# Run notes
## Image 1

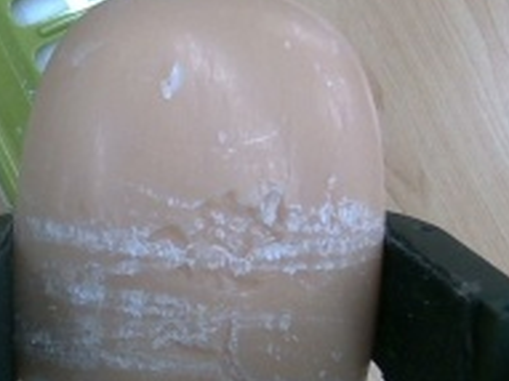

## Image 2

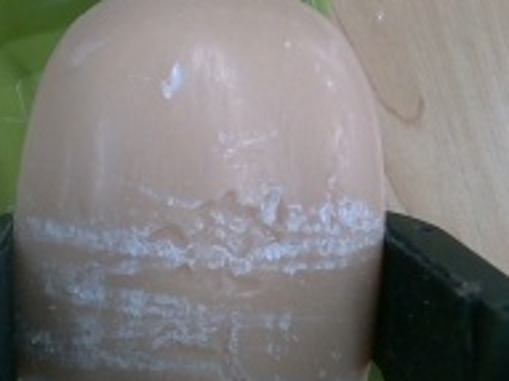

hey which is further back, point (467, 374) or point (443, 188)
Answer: Point (443, 188).
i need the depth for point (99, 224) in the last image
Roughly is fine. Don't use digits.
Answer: Seven centimetres.
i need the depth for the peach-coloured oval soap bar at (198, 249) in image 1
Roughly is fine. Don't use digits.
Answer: Seven centimetres.
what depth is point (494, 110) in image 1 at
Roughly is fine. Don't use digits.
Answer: Twenty-four centimetres.
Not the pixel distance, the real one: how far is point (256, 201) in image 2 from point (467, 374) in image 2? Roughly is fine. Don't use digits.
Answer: Three centimetres.
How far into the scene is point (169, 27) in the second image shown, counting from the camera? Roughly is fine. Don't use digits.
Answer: Seven centimetres.
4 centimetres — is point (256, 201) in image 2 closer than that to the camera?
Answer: No.
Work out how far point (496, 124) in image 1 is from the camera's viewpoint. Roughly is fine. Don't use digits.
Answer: Twenty-four centimetres.
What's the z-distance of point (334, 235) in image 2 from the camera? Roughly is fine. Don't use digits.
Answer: Eight centimetres.
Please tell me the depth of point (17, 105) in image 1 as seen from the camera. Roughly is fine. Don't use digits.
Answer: Seventeen centimetres.
